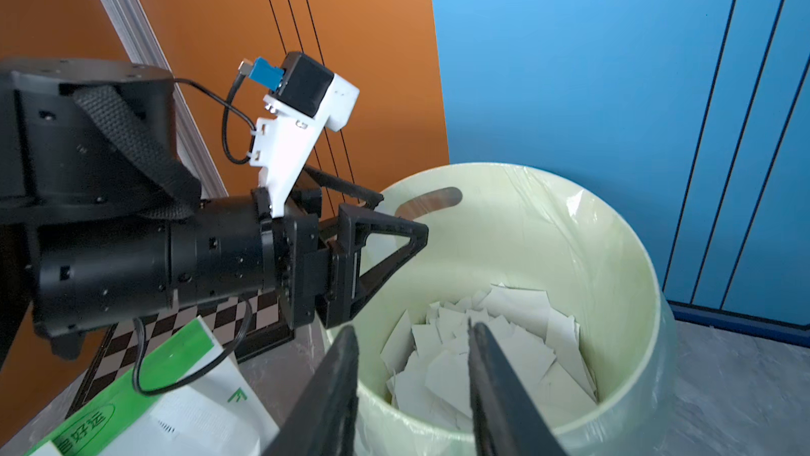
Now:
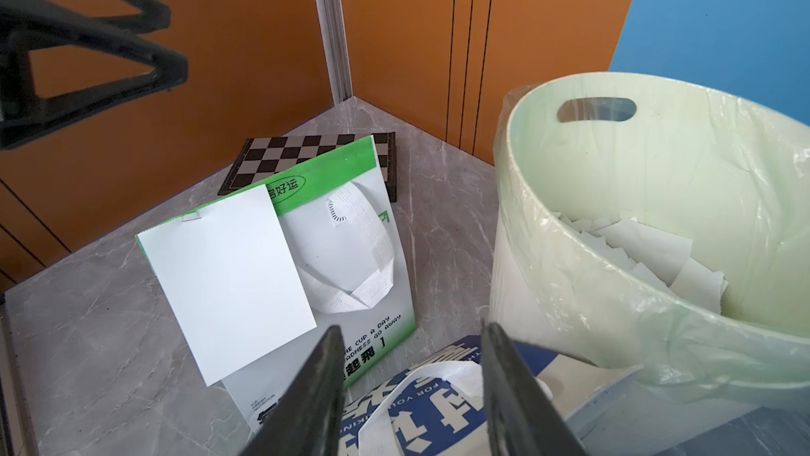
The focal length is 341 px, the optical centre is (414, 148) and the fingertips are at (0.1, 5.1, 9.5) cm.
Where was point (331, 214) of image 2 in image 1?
[163, 427]
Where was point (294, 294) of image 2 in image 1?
out of view
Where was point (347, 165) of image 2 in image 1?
[172, 363]
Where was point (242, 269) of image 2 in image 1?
out of view
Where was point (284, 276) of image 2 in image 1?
out of view
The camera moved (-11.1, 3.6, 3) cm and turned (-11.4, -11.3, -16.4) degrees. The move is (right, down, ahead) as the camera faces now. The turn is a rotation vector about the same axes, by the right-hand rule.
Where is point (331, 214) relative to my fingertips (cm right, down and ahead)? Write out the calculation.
Same point in image 1: (163, 427)
Lens distortion: small
Without the rotation = (163, 427) rotated by (11.4, 11.3, 16.4) degrees = (229, 252)
Shift in x = 229 - 331 = -102 px
Pixels from centre = 229 - 414 = -185 px
Depth = (focal length * move right - pixels from centre * move ahead) / shift = (341 * (-11.1) - (-185) * 3) / (-102) = (-3785.1 - (-555)) / (-102) = -3230.1 / (-102) = 31.7 cm
Right of the camera: about -7.7 cm
Down from the camera: about 5.7 cm
From the fingertips = (right, down, depth) - fingertips = (-7.7, 5.7, 31.7) - (0.1, 5.1, 9.5) = (-7.8, 0.6, 22.2) cm
Would the fingertips close on that exact spot? no
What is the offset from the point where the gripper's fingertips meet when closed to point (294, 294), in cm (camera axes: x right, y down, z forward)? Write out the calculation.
Same point in image 1: out of view, so can't triangulate
Depth by eye: about 29.1 cm
Right of the camera: about -10.3 cm
Down from the camera: about 11.7 cm
From the fingertips = (right, down, depth) - fingertips = (-10.3, 11.7, 29.1) - (0.1, 5.1, 9.5) = (-10.4, 6.6, 19.6) cm
Would the fingertips close on that exact spot? no
